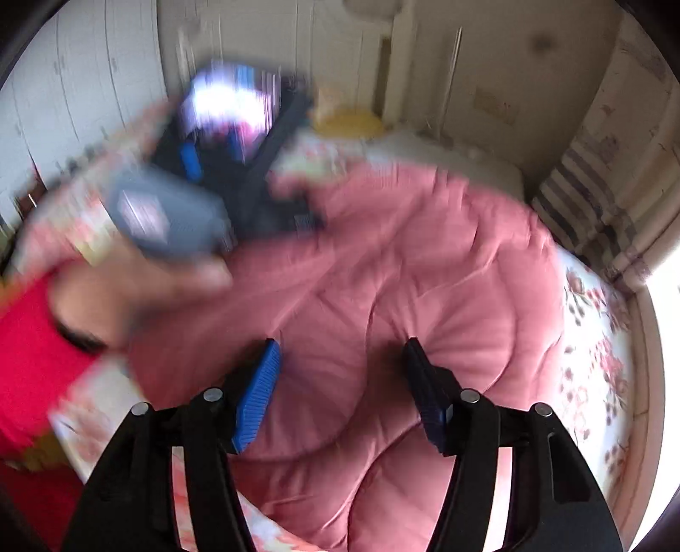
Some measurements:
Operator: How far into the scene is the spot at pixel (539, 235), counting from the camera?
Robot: About 6.6 in
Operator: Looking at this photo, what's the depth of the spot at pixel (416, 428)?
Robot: About 3.6 in
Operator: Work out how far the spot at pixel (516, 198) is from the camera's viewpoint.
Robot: About 25.8 in
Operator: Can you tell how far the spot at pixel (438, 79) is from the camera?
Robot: About 27.9 in
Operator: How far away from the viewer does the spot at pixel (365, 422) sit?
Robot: About 3.7 in
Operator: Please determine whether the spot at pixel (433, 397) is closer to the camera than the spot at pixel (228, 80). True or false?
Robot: True
